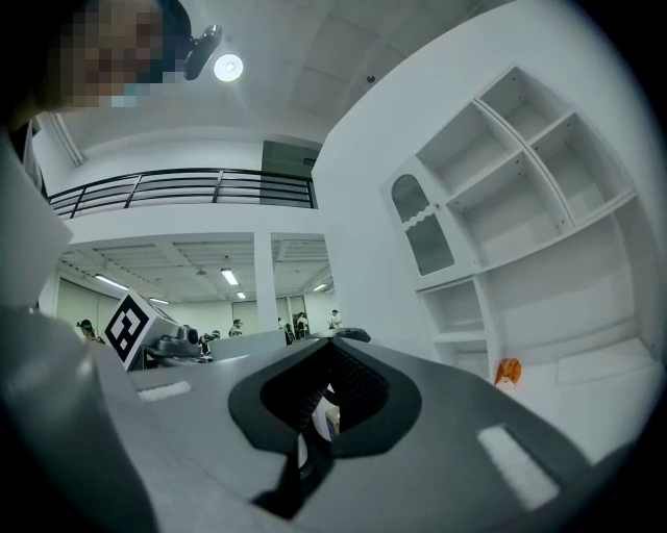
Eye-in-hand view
How far off is the spot at pixel 391,302 from whoever took this picture? Tell me briefly.

3.8ft from the camera.

Need the closer of the spot at pixel 469,228 and the spot at pixel 265,168 to the camera. Tell me briefly.

Looks like the spot at pixel 469,228.

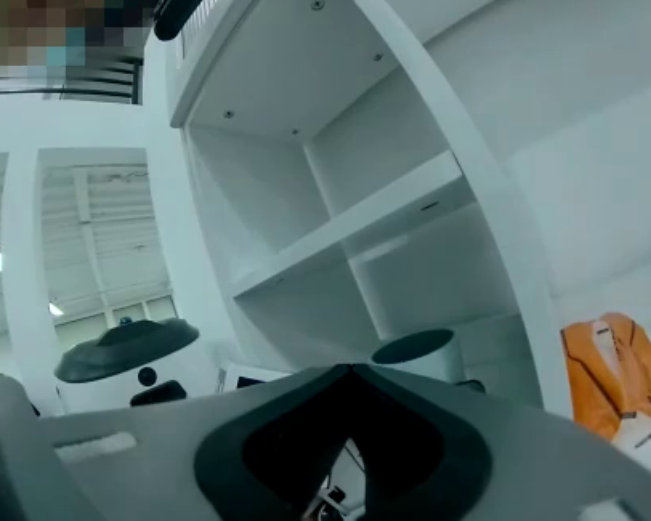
How far off is the spot at pixel 467,66 from whoever took this picture? Tell me briefly.

0.8ft from the camera.

Need the closer of the spot at pixel 299,88 and the spot at pixel 141,244 to the camera. Tell me briefly.

Looks like the spot at pixel 299,88.

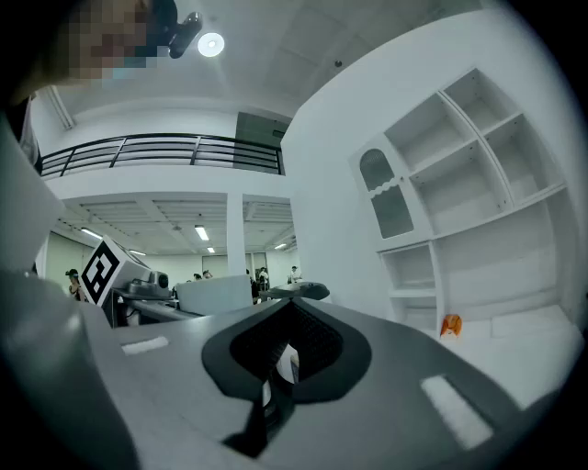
How far off is the spot at pixel 324,146 from whoever took this picture? Tell me briefly.

4.5ft from the camera.

Need the closer of the spot at pixel 388,255 and the spot at pixel 361,307 to the camera. Tell me briefly.

Looks like the spot at pixel 388,255.

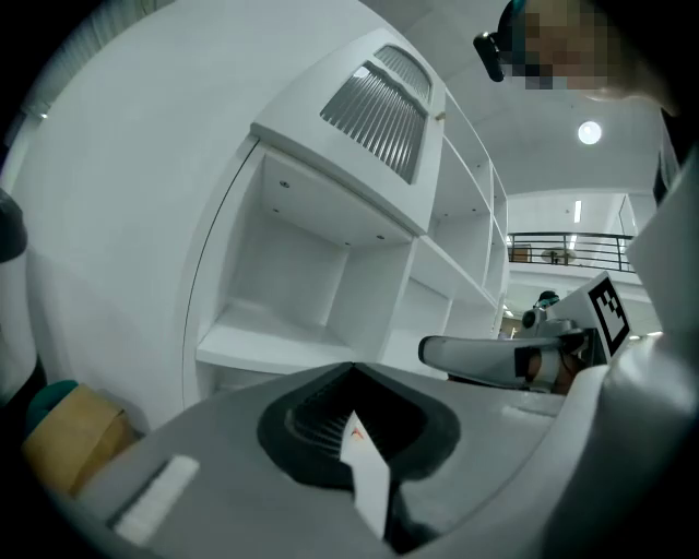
How far off is the spot at pixel 381,235 from whoever took this picture? Tell me briefly.

0.9ft from the camera.

Need the closer of the spot at pixel 236,356 and the spot at pixel 300,285 to the camera. Tell me briefly.

Looks like the spot at pixel 236,356.

